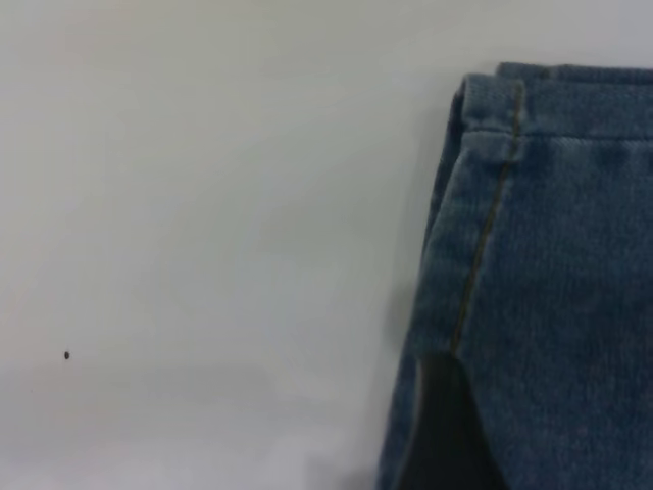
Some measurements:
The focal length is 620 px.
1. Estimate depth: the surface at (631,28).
190 mm
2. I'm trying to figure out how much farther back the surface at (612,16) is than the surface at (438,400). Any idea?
89 mm
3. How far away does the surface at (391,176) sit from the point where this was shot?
193 mm
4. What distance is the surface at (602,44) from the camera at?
189 mm
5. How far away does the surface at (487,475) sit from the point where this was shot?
84 mm
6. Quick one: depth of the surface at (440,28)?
202 mm
